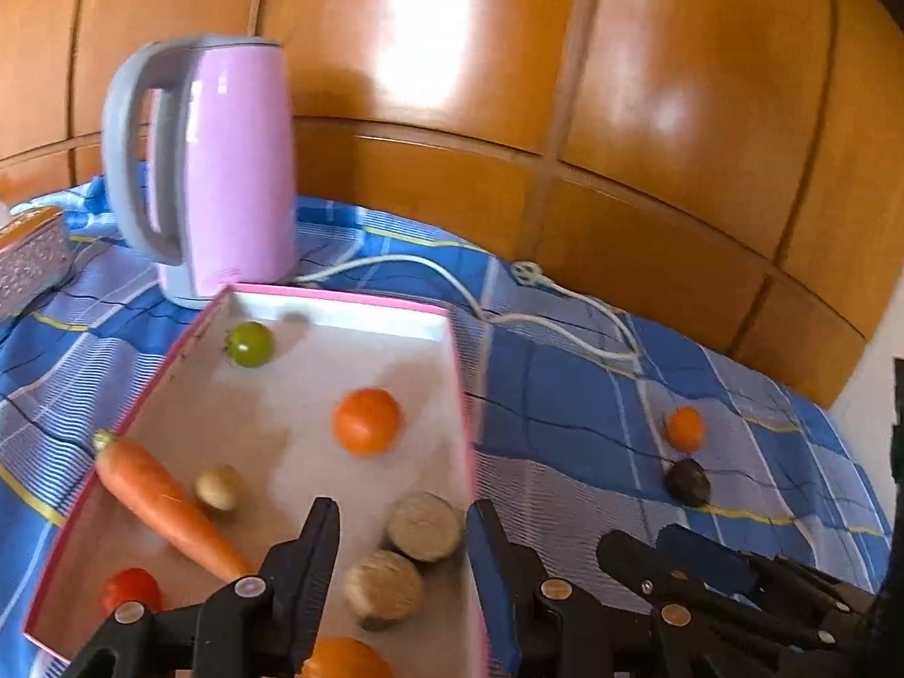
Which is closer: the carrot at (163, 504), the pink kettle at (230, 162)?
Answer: The carrot.
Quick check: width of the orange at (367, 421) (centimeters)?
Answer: 3.6 centimeters.
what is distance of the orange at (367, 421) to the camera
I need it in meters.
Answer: 0.213 meters.
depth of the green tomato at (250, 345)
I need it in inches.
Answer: 10.2 inches.
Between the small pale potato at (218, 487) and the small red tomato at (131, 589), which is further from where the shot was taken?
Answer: The small pale potato.
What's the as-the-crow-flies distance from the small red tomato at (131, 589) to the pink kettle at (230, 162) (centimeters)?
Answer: 28.8 centimeters.
